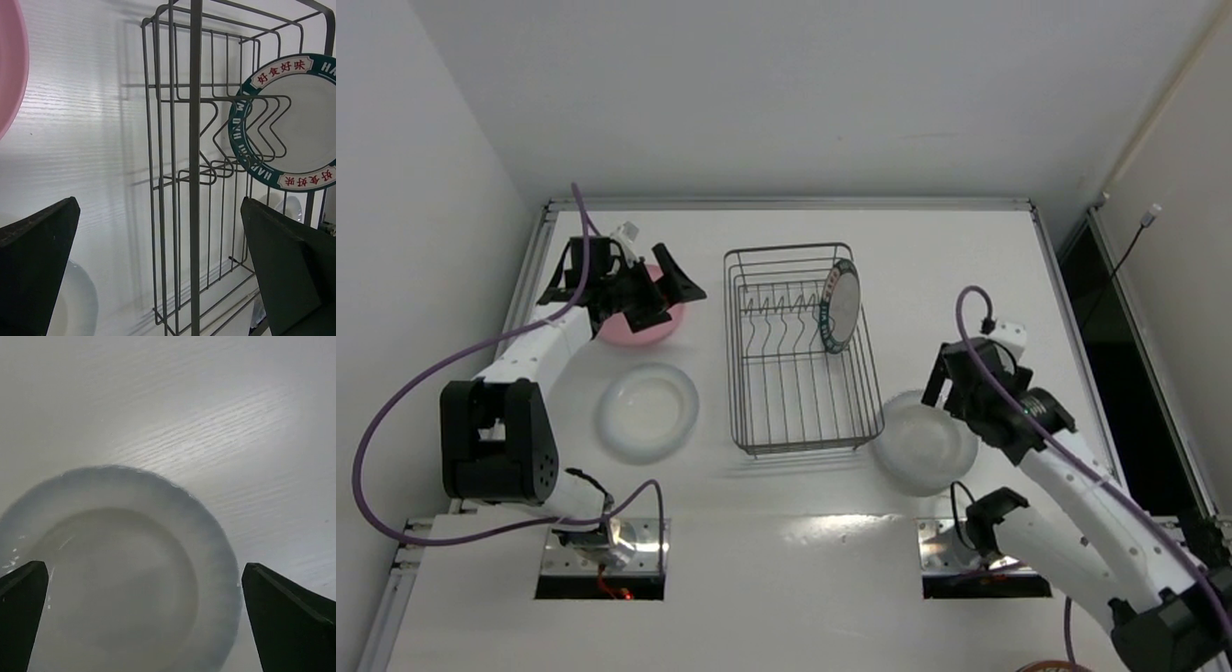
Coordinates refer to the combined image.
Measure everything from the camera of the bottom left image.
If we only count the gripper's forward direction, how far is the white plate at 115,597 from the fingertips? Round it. 5 cm
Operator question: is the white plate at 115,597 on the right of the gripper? no
